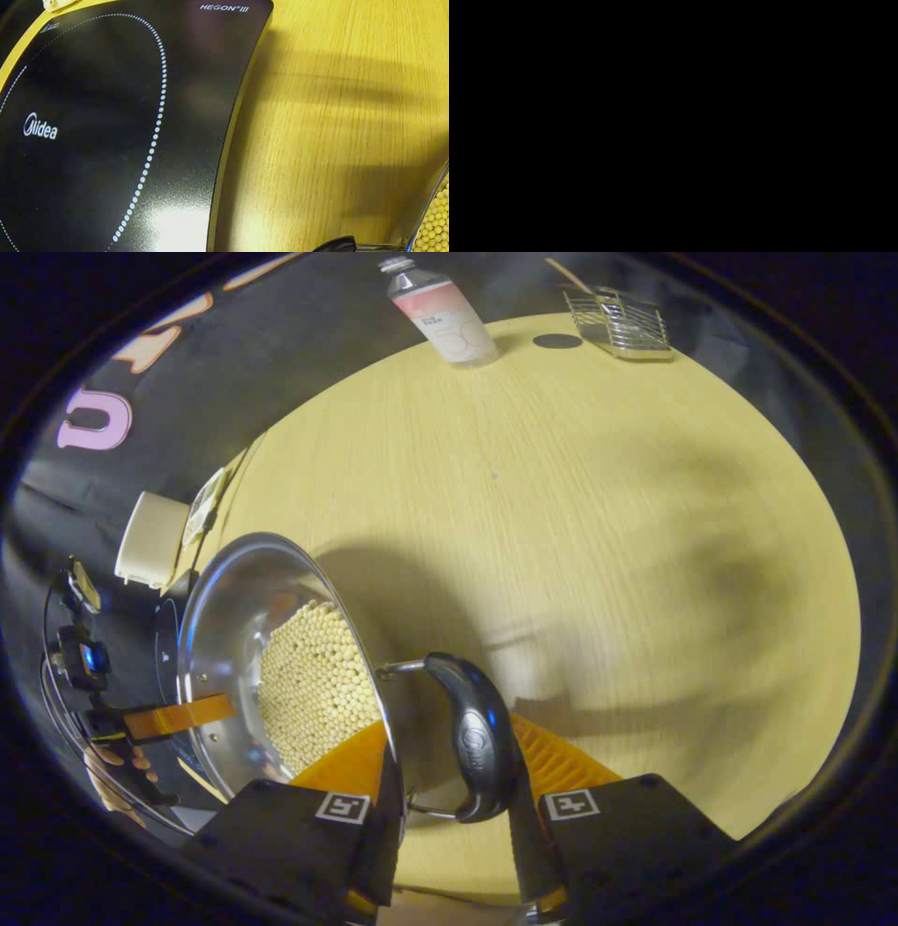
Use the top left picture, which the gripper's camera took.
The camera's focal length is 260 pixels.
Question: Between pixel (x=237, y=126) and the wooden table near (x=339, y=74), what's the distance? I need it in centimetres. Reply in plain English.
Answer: distance from pixel (x=237, y=126) to the wooden table near (x=339, y=74) is roughly 9 centimeters

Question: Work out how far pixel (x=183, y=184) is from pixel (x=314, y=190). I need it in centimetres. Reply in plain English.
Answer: The vector from pixel (x=183, y=184) to pixel (x=314, y=190) has a length of 8 centimeters.

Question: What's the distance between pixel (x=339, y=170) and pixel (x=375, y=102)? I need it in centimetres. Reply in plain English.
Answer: The direct distance between pixel (x=339, y=170) and pixel (x=375, y=102) works out to 7 centimeters.

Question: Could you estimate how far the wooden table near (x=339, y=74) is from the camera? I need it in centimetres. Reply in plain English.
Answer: From where the picture was taken, the wooden table near (x=339, y=74) is about 18 centimeters away.

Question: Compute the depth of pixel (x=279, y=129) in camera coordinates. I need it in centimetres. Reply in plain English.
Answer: Pixel (x=279, y=129) lies at roughly 16 centimeters from the camera.

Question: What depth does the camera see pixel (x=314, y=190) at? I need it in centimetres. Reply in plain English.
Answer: From where the picture was taken, pixel (x=314, y=190) is about 15 centimeters away.

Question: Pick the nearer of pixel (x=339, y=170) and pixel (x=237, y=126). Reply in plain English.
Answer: Comparing how far pixel (x=339, y=170) and pixel (x=237, y=126) are from the camera, the nearer is pixel (x=339, y=170).

